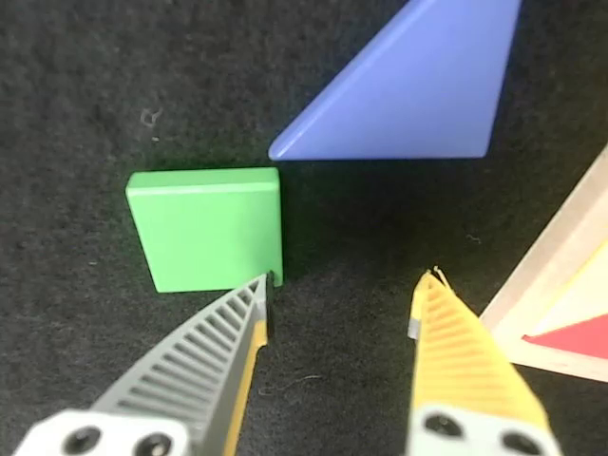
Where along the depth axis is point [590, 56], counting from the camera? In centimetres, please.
9.0
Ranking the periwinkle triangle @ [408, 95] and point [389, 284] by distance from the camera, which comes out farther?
point [389, 284]
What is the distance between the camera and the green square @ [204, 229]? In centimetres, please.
10.8
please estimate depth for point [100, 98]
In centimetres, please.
9.7
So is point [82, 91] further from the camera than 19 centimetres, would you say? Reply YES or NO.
NO
